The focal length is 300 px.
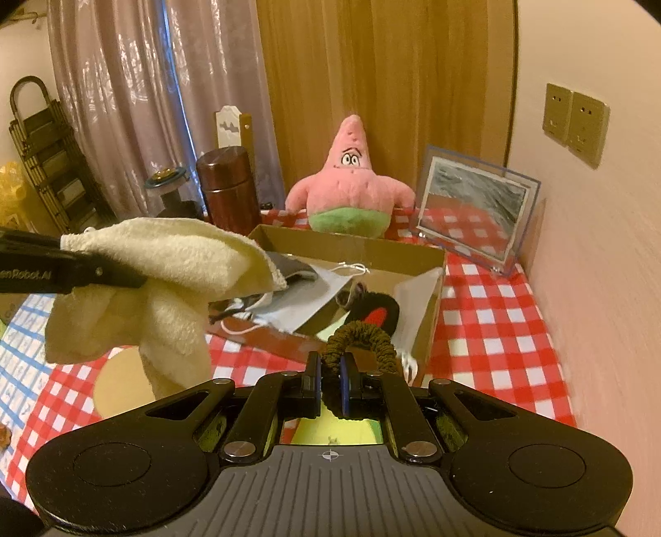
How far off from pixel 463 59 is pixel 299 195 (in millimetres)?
431

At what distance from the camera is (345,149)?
0.55m

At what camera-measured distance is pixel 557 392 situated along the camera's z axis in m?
0.31

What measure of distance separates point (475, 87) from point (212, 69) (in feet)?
4.38

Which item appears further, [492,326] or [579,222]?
[492,326]

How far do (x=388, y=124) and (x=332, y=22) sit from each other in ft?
0.80

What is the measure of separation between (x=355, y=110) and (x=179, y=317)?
0.54 meters

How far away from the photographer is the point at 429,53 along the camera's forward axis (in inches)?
17.26

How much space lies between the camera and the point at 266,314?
1.313 ft

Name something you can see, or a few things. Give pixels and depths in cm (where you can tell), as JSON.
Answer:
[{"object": "green booklet", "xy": [331, 430]}, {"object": "dark olive hair scrunchie", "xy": [360, 337], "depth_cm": 15.3}, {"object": "grey face mask", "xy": [289, 267], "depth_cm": 43.6}, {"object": "white mask", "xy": [314, 298], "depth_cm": 45.6}, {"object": "round gold coaster", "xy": [120, 382], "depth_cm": 24.2}]

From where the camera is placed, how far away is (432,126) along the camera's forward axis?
54.2 cm

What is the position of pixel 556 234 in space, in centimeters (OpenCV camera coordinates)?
(35.3, -8.1, 38.1)

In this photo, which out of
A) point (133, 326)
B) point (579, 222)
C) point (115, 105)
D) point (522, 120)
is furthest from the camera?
point (115, 105)

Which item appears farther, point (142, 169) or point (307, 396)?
point (142, 169)

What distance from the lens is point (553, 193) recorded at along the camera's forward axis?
15.00 inches

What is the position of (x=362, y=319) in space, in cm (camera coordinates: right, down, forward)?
(4.3, 4.4, 40.8)

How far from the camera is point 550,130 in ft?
1.15

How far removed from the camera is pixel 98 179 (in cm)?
170.3
